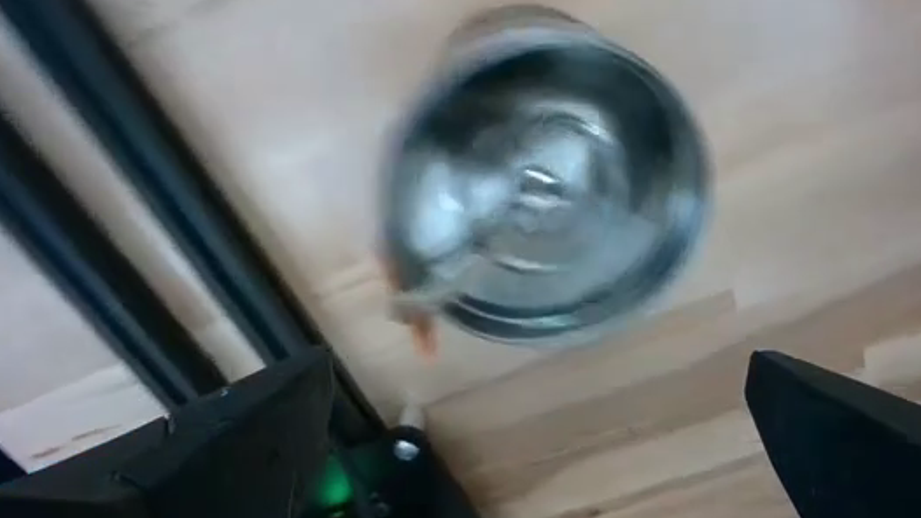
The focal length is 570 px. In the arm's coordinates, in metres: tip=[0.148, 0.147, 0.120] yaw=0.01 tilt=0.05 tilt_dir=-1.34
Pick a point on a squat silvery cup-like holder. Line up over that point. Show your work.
Squat silvery cup-like holder: at (538, 167)
Where the gripper would land: (529, 304)
Error right in the picture ≈ 0.001 m
Error up in the picture ≈ 0.036 m
Picture right, in the arm's axes = (cos(yaw), sin(yaw)) = (cos(0.01), sin(0.01)) = (1.000, 0.010)
Picture up, in the arm's axes = (-sin(yaw), cos(yaw)) = (-0.010, 1.000)
Move = error right × picture right + error up × picture up = 0.001 × (1.000, 0.010) + 0.036 × (-0.010, 1.000) = (0.001, 0.036) m
Goal = tip + move = (0.148, 0.147) + (0.001, 0.036) = (0.149, 0.183) m
Distance to move = √(0.001² + 0.036²) = 0.036 m
Lined up before moving (within 0.02 m)? 0.036 ≥ 0.02, so no
